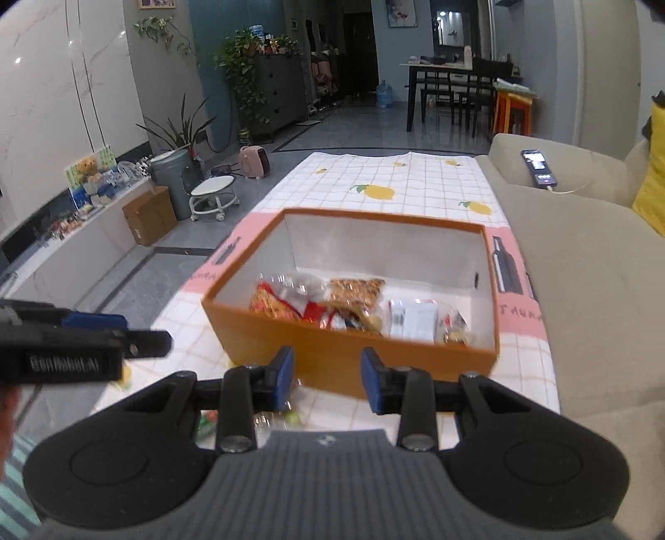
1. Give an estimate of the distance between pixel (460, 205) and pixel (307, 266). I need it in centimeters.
40cm
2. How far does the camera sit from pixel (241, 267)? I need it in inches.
15in
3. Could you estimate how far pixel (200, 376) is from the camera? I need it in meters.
0.37m
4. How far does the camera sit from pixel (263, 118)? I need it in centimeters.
281cm
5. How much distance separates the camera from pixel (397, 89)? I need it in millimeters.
4188mm
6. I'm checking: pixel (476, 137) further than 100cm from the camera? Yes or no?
Yes
